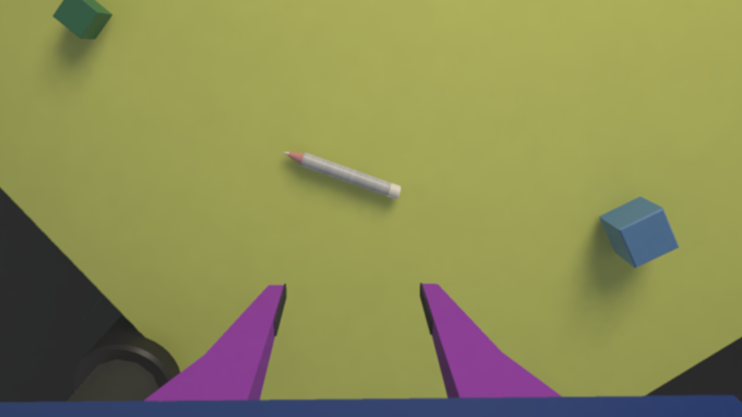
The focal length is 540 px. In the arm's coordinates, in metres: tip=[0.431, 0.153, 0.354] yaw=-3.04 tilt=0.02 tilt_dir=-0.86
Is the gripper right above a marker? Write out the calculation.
Marker: pixel (345, 174)
Spot straight below the gripper: (356, 142)
Error right in the image ≈ -0.008 m
Error up in the image ≈ -0.024 m
Image right, in the arm's axes = (cos(yaw), sin(yaw)) = (cos(-3.04), sin(-3.04)) = (-0.995, -0.101)
Image up, in the arm's axes = (-sin(yaw), cos(yaw)) = (0.101, -0.995)
Move = error right * image right + error up * image up = -0.008 * (-0.995, -0.101) + (-0.024) * (0.101, -0.995) = (0.006, 0.025) m
Target = tip + move = (0.431, 0.153) + (0.006, 0.025) = (0.437, 0.178) m
Length of the move = sqrt(0.006^2 + 0.025^2) = 0.026 m
Lined up (within 0.02 m)? 0.026 >= 0.02, so no
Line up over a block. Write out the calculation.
Block: pixel (639, 232)
Spot straight below the gripper: (356, 142)
Error right in the image ≈ 0.217 m
Error up in the image ≈ -0.063 m
Image right, in the arm's axes = (cos(yaw), sin(yaw)) = (cos(-3.04), sin(-3.04)) = (-0.995, -0.101)
Image up, in the arm's axes = (-sin(yaw), cos(yaw)) = (0.101, -0.995)
Move = error right * image right + error up * image up = 0.217 * (-0.995, -0.101) + (-0.063) * (0.101, -0.995) = (-0.222, 0.041) m
Target = tip + move = (0.431, 0.153) + (-0.222, 0.041) = (0.209, 0.194) m
Length of the move = sqrt((-0.222)^2 + 0.041^2) = 0.226 m
Lined up before moving (within 0.02 m)? 0.226 >= 0.02, so no
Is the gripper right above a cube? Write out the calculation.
Cube: pixel (82, 15)
Spot straight below the gripper: (356, 142)
Error right in the image ≈ -0.194 m
Error up in the image ≈ 0.094 m
Image right, in the arm's axes = (cos(yaw), sin(yaw)) = (cos(-3.04), sin(-3.04)) = (-0.995, -0.101)
Image up, in the arm's axes = (-sin(yaw), cos(yaw)) = (0.101, -0.995)
Move = error right * image right + error up * image up = -0.194 * (-0.995, -0.101) + 0.094 * (0.101, -0.995) = (0.203, -0.074) m
Target = tip + move = (0.431, 0.153) + (0.203, -0.074) = (0.634, 0.079) m
Length of the move = sqrt(0.203^2 + (-0.074)^2) = 0.216 m
Lined up (within 0.02 m)? 0.216 >= 0.02, so no
